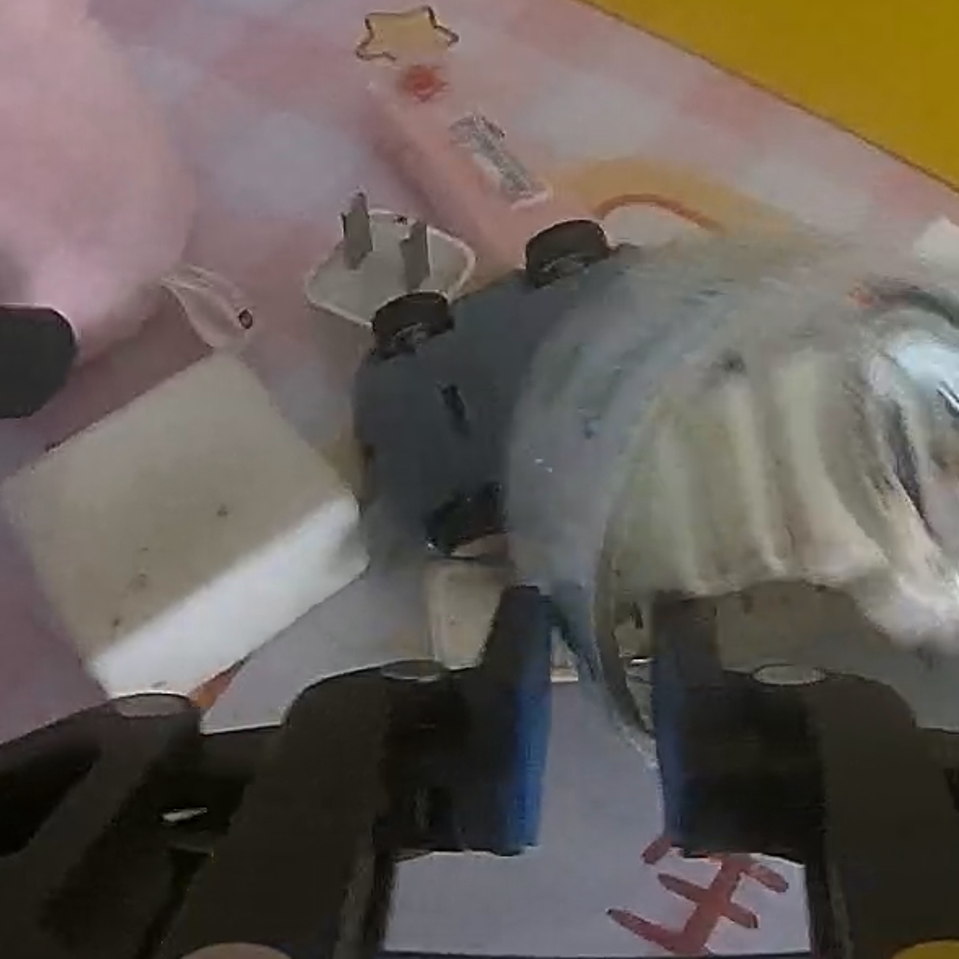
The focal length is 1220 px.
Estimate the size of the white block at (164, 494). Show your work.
Real size ≈ 4.7 cm
Opposite edges: (114, 413), (259, 645)
Size in the image = √((259 − 114)² + (645 − 413)²) = 274 px
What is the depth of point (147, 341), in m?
0.243
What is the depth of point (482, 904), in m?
0.181
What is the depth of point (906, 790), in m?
0.074
